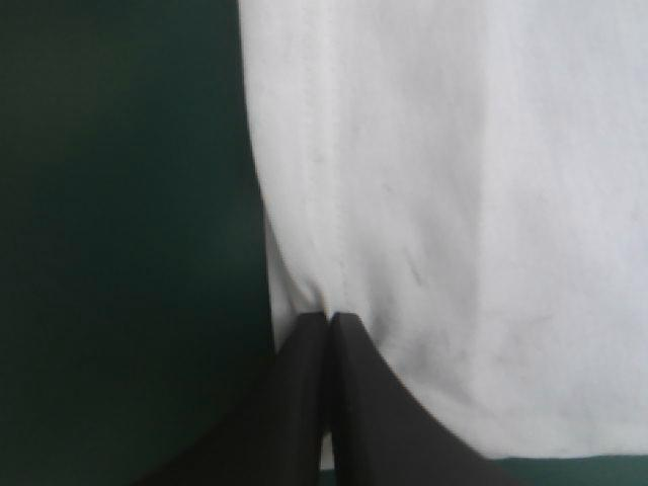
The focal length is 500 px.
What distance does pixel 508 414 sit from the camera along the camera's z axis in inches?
4.63

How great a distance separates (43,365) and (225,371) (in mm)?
40

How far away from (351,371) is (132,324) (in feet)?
0.166

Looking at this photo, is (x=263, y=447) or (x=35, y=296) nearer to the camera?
(x=263, y=447)

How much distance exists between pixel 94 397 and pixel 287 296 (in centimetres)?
4.9

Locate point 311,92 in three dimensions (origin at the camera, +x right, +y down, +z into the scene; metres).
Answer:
(-0.002, -0.027, 0.108)

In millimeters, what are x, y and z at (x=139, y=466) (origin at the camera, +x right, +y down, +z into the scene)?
(-42, 57, 117)

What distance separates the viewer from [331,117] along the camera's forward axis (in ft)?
0.360

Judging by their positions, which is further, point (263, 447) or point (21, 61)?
point (21, 61)

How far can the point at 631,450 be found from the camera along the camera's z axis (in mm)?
117

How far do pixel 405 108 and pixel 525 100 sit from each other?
0.025 m

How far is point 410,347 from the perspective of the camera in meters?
0.117

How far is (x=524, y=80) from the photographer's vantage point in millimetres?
107

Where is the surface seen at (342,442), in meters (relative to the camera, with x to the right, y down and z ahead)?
(0.003, 0.038, 0.086)

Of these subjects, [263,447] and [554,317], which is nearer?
[263,447]

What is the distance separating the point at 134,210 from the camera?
0.105 metres

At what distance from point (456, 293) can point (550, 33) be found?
0.192 feet

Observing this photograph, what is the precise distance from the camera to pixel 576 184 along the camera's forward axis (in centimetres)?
11.0

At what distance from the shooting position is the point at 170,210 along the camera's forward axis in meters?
0.105

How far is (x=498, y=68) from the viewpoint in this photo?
4.16 inches

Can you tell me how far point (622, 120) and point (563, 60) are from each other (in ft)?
0.060
